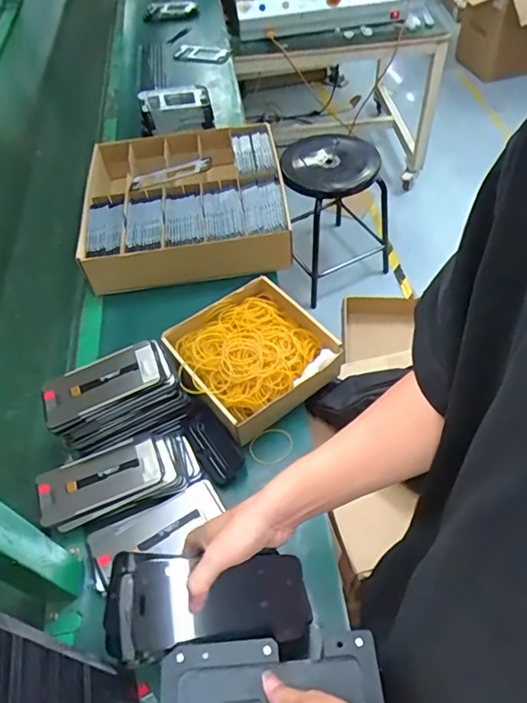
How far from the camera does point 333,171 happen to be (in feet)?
5.452

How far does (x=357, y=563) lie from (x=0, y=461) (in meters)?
0.504

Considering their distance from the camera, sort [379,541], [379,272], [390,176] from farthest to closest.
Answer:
[390,176], [379,272], [379,541]

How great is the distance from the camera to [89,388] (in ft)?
2.196

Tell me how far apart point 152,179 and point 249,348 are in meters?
0.459

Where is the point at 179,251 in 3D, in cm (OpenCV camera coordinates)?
(-13.9, -16.6, 84.6)

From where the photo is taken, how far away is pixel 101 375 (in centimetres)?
67.9

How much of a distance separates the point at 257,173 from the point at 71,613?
2.552 feet

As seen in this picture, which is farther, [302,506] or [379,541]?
[379,541]

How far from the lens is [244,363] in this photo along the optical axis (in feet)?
2.303

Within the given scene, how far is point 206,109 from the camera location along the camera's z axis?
4.051 feet

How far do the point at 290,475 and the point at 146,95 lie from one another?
1084 mm

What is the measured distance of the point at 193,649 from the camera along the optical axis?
0.463 m

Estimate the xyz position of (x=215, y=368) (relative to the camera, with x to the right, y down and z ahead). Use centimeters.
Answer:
(-6.6, 2.3, 70.8)

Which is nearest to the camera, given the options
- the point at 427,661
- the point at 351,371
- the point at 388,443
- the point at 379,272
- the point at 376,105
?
the point at 427,661

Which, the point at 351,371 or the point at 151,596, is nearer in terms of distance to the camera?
the point at 151,596

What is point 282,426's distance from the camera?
72.6 centimetres

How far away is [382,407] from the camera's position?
1.585 feet

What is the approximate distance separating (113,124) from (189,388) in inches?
36.10

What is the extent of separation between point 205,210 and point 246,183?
0.109m

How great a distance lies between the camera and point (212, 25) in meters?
1.720

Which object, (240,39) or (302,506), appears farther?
(240,39)

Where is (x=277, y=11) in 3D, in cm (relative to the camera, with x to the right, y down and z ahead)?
(4.8, -118.6, 178.5)
